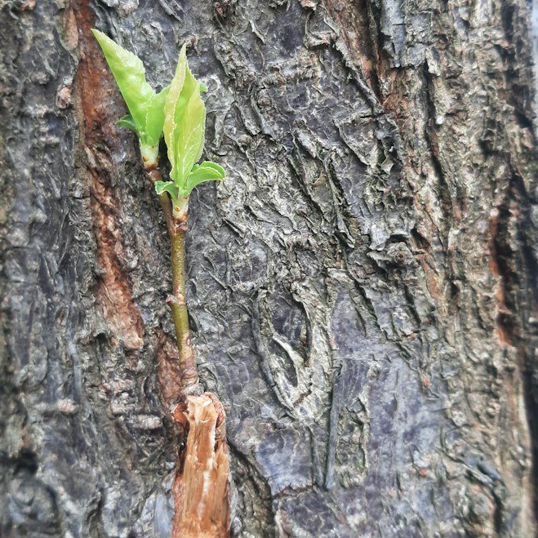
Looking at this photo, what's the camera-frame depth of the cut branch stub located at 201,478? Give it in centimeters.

22.7

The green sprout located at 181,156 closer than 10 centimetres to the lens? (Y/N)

N

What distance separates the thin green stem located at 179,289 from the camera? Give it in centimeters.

22.6

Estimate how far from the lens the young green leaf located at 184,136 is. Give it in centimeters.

21.3

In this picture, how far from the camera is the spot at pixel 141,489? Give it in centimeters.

23.6

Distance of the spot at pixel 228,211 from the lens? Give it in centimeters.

23.0

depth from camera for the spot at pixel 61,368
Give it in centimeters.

23.7

